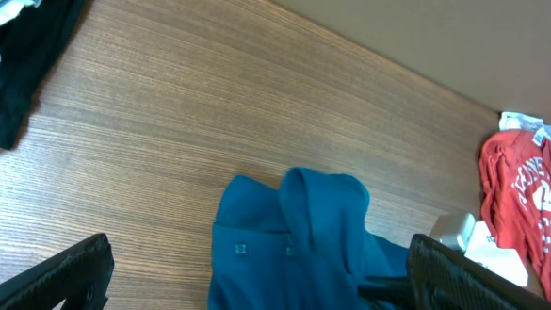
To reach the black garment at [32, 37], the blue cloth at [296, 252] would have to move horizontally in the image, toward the left.
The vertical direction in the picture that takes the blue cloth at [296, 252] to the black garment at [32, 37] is up.
